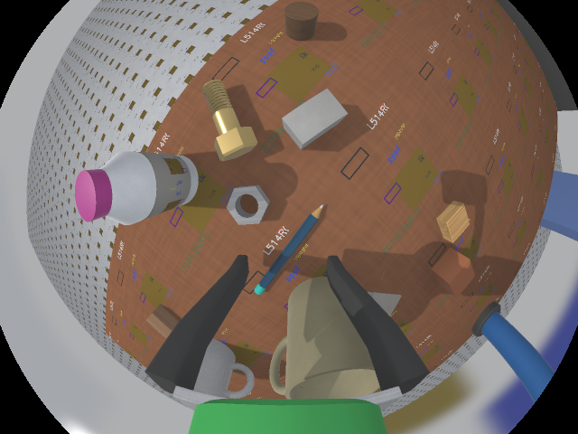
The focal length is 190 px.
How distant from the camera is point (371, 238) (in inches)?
7.20

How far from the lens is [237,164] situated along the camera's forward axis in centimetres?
16.8

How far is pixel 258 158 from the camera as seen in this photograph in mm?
167

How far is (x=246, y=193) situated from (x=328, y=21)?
0.690ft

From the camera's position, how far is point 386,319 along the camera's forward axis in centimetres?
8.9

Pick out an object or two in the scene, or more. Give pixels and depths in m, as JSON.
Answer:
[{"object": "nut", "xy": [237, 208], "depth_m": 0.167}, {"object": "mug", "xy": [321, 348], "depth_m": 0.104}, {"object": "bolt", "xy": [227, 124], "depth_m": 0.136}, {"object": "block", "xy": [313, 118], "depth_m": 0.126}, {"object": "cube", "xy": [453, 271], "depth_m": 0.158}, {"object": "bottle", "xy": [135, 186], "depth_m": 0.091}]

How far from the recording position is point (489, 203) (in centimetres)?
17.0

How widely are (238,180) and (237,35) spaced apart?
16.4 centimetres

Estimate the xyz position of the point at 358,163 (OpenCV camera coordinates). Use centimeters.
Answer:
(6.5, -5.0, 16.6)

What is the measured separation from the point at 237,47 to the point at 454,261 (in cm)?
34.2

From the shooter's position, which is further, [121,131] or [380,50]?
[121,131]

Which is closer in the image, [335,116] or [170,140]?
[335,116]

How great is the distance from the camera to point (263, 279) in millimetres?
188

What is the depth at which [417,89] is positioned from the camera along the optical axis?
144 mm

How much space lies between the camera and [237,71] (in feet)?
0.48

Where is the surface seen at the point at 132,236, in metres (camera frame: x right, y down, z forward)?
(-0.201, 0.025, 0.188)

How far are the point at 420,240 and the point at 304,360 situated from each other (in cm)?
17.6
